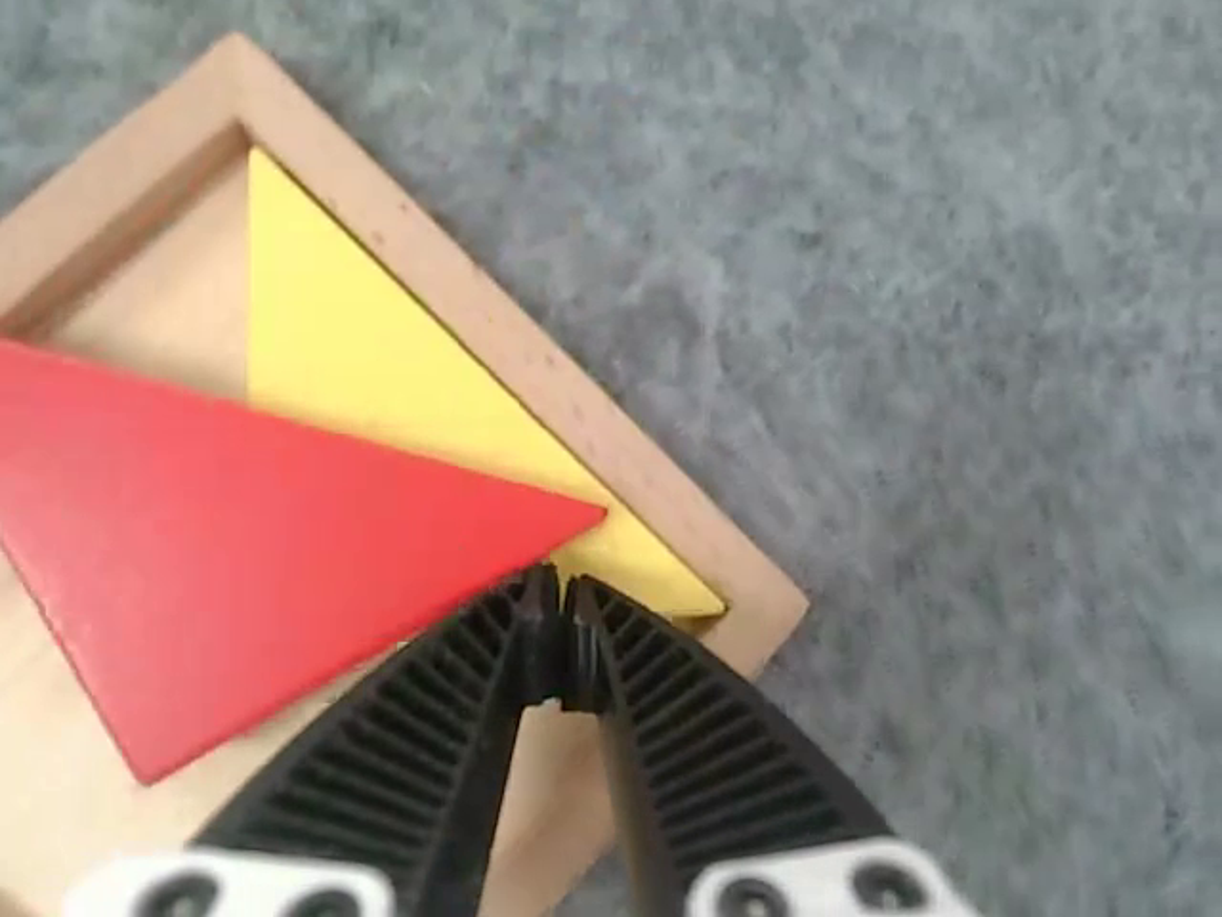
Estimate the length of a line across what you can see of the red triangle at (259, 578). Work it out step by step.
Actual span: about 4.7 cm
Endpoints: (212, 745), (302, 427)
Apparent span = sqrt((302 - 212)^2 + (745 - 427)^2) = 330 px
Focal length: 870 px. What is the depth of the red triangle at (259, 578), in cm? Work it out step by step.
Depth = focal length * actual span / apparent span = 870 * 4.7 / 330 = 12.4 cm
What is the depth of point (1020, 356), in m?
0.169
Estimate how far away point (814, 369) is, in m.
0.163
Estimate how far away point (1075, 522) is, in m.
0.168
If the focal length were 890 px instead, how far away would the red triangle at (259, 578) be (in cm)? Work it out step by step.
Depth = focal length * actual span / apparent span = 890 * 4.7 / 330 = 12.7 cm
